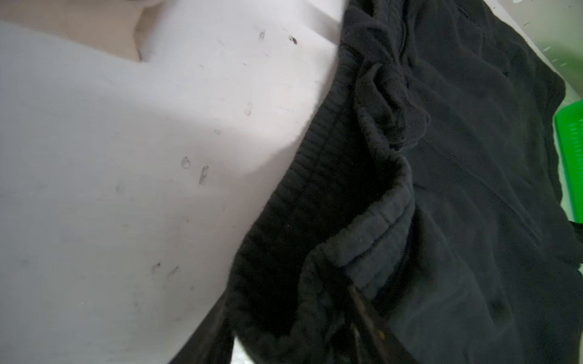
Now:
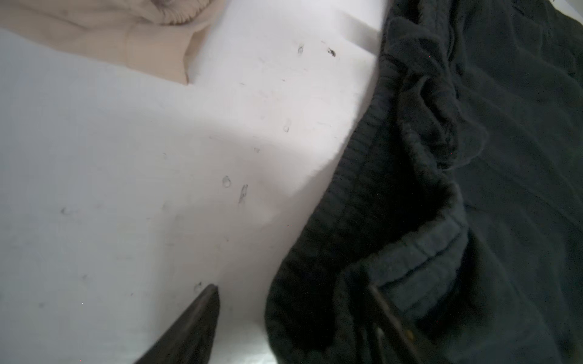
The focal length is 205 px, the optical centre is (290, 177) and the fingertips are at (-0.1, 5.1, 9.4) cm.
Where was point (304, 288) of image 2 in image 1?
[266, 260]
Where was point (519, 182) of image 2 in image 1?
[459, 164]
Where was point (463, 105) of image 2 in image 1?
[411, 92]
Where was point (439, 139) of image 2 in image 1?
[390, 121]
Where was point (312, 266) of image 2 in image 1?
[275, 240]
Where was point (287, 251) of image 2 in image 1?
[250, 228]
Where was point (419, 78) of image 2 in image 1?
[372, 65]
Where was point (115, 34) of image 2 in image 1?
[54, 3]
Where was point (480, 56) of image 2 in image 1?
[429, 52]
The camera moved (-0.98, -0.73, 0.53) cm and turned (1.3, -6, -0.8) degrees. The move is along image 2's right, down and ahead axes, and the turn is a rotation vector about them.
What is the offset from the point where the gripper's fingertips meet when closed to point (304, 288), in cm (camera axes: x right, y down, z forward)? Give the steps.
In image 1: (266, 260)
Lens distortion: small, but non-square pixels can throw off triangulation
Depth by eye: about 10.3 cm
Right of the camera: about 0.7 cm
Down from the camera: about 5.2 cm
Offset = (right, down, depth) - fingertips = (0.7, 5.2, 10.3) - (-0.1, 5.1, 9.4) = (0.8, 0.1, 0.9) cm
Is that point where the fingertips would close? maybe
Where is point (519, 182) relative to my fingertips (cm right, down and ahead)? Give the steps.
In image 1: (459, 164)
Lens distortion: small
Corrected for the turn = (459, 164) rotated by (-1.3, 6, 0.8) degrees = (499, 170)
Shift in x = 499 - 519 = -20 px
Pixels from centre = 499 - 290 = 209 px
Depth = (focal length * move right - pixels from centre * move ahead) / shift = (205 * (-0.98) - 209 * 0.53) / (-20) = (-200.9 - 110.77) / (-20) = -311.67 / (-20) = 15.6 cm
Right of the camera = (x - centre x) * depth / focal length = (519 - 290) * 15.6 / 205 = 17.4 cm
Down from the camera = (y - centre y) * depth / focal length = (182 - 177) * 15.6 / 205 = 0.4 cm
Offset = (right, down, depth) - fingertips = (17.4, 0.4, 15.6) - (-0.1, 5.1, 9.4) = (17.5, -4.7, 6.2) cm
Is that point where the fingertips would close? no
